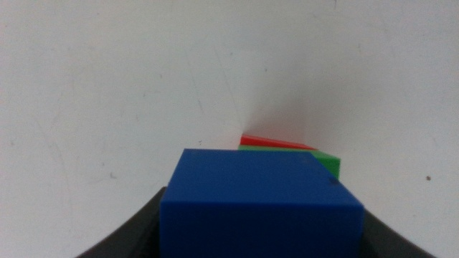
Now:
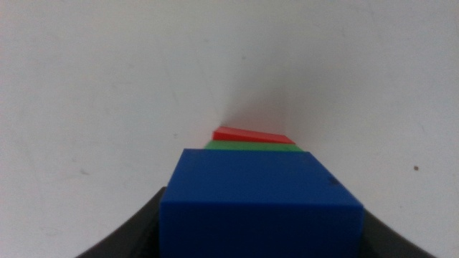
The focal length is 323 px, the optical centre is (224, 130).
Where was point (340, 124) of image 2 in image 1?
[356, 135]
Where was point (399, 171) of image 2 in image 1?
[413, 181]
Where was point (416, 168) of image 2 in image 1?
[428, 178]
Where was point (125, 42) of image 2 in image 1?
[155, 54]
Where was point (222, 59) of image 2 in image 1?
[246, 71]
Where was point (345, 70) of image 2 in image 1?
[361, 84]
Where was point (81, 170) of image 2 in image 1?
[110, 173]
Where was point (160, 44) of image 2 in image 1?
[188, 56]
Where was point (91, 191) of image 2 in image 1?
[118, 194]
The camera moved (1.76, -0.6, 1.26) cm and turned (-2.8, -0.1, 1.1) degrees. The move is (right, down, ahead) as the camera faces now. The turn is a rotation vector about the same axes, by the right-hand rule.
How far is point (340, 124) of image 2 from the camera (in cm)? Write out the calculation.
Match in image 1: (356, 135)
Lens distortion: small
Corrected for the turn = (356, 135) rotated by (2.8, 0.1, -1.1) degrees = (357, 117)
Shift in x = 357 − 340 = 17 px
Pixels from centre = 357 − 224 = 133 px
Depth = (focal length × move right − pixels from centre × move ahead) ÷ shift = (323 × 1.76 − 133 × 1.26) ÷ 17 = (568.48 − 167.58) ÷ 17 = 400.9 ÷ 17 = 23.6 cm
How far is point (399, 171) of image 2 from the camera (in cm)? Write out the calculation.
Match in image 1: (413, 181)
Lens distortion: small
Corrected for the turn = (413, 181) rotated by (2.8, 0.1, -1.1) degrees = (413, 161)
Shift in x = 413 − 399 = 14 px
Pixels from centre = 413 − 224 = 189 px
Depth = (focal length × move right − pixels from centre × move ahead) ÷ shift = (323 × 1.76 − 189 × 1.26) ÷ 14 = (568.48 − 238.14) ÷ 14 = 330.34 ÷ 14 = 23.6 cm
